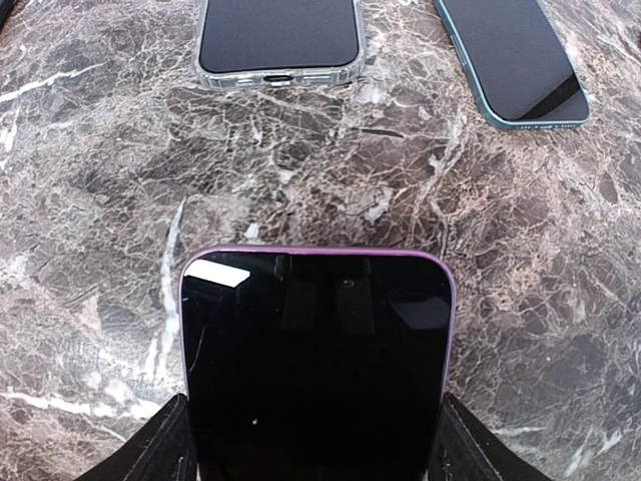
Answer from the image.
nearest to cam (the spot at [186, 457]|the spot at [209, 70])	The spot at [186, 457]
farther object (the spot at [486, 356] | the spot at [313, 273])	The spot at [486, 356]
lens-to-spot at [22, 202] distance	0.129 metres
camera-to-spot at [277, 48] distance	0.129 metres
